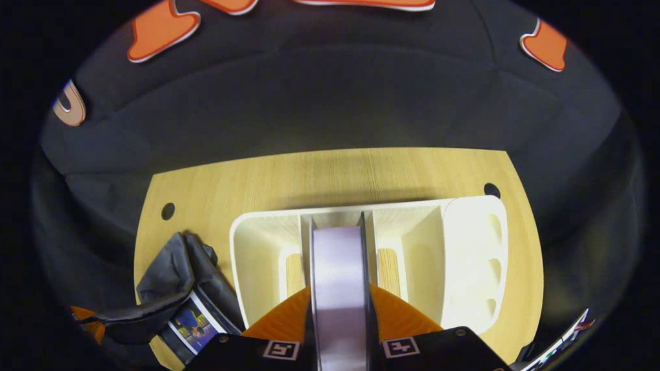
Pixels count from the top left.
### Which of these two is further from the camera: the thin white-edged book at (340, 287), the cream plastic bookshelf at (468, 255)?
As for the thin white-edged book at (340, 287) and the cream plastic bookshelf at (468, 255), the farther away is the cream plastic bookshelf.

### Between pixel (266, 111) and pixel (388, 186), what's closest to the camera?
Of pixel (266, 111) and pixel (388, 186), the camera is closer to pixel (266, 111).

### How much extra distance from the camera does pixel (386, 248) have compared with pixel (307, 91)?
Measured from the camera, pixel (386, 248) sits behind pixel (307, 91) by 4.0 in.

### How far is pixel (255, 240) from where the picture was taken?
From the look of it, pixel (255, 240) is 10.6 in from the camera.

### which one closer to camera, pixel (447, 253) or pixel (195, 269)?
Comparing pixel (447, 253) with pixel (195, 269), the nearer to the camera is pixel (447, 253).

